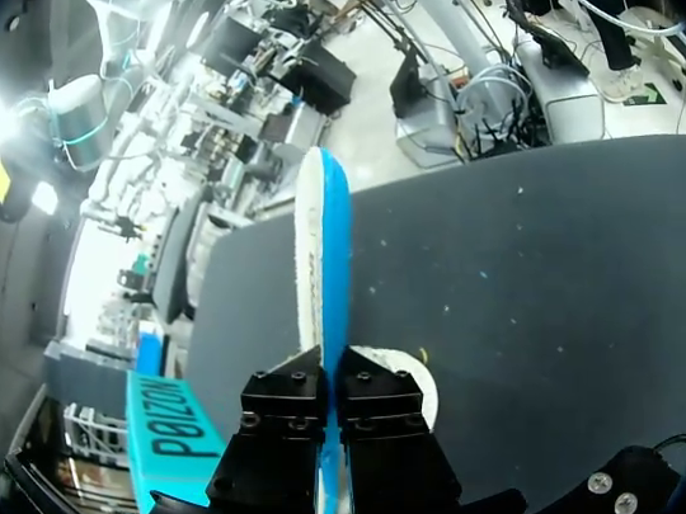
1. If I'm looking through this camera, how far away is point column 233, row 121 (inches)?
Roughly 70.3 inches
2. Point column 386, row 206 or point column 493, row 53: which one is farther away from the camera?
Point column 493, row 53
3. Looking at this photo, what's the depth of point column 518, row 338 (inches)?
Roughly 5.3 inches
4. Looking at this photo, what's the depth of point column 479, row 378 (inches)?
Roughly 5.7 inches
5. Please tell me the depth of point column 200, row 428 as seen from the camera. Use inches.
Roughly 13.6 inches
